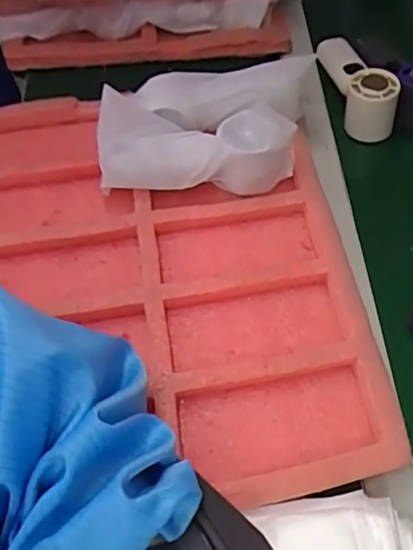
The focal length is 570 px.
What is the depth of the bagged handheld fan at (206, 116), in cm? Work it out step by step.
Edges: (97, 142), (301, 114)
True size ≈ 19.4 cm
Size in pixels = √((301 − 97)² + (142 − 114)²) = 206 px
Distance from the camera = focal length × true size ÷ size in pixels = 570 × 19.4 ÷ 206 = 53.7 cm
